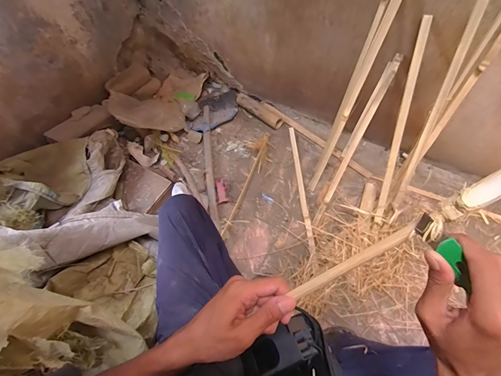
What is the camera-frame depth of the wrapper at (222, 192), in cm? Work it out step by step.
Opposite edges: (221, 178), (224, 202)
Physical span parallel to the image plane ≈ 9.9 cm
Span in the image = √((224 - 221)² + (202 - 178)²) = 24 px
Focal length ≈ 290 px
Depth = focal length · physical span / span in the image = 290 · 9.9 / 24 = 119.6 cm
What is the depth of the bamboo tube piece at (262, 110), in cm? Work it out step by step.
Opposite edges: (237, 95), (281, 126)
Physical span parallel to the image plane ≈ 25.0 cm
Span in the image = √((281 - 237)² + (126 - 95)²) = 54 px
Depth = focal length · physical span / span in the image = 290 · 25.0 / 54 = 134.3 cm
